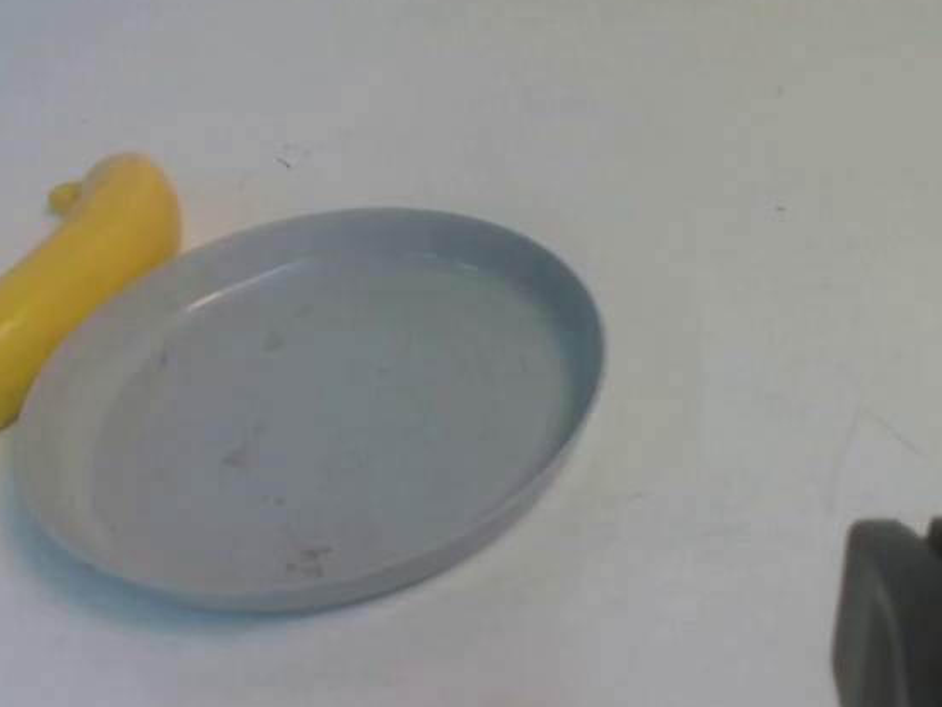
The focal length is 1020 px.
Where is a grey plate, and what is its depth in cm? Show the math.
Location: (330, 405)
Edge pixels: (26, 500), (601, 325)
Size in pixels = √((601 − 26)² + (500 − 325)²) = 601 px
Actual size ≈ 18.6 cm
Depth = focal length × actual size ÷ size in pixels = 1020 × 18.6 ÷ 601 = 31.6 cm
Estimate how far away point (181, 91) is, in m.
0.53
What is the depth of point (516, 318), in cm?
36.5
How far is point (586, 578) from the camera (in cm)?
28.2
